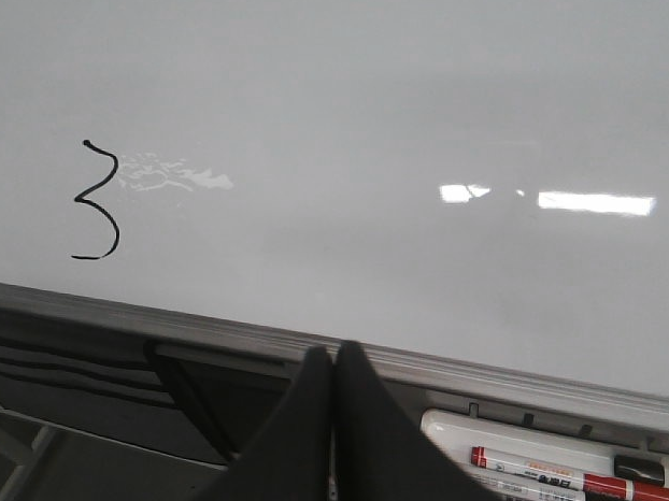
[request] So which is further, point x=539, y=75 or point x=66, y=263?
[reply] Looks like point x=66, y=263.
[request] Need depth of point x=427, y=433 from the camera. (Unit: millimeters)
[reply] Estimated at 431 millimeters.
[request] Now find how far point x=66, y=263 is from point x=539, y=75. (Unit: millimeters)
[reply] 329 millimeters
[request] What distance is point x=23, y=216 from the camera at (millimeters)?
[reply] Approximately 383 millimeters.
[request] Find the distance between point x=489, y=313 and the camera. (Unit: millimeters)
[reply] 294 millimeters.
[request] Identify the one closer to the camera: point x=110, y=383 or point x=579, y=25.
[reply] Pretty sure it's point x=579, y=25.
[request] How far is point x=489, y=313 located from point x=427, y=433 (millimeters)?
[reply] Around 178 millimeters.
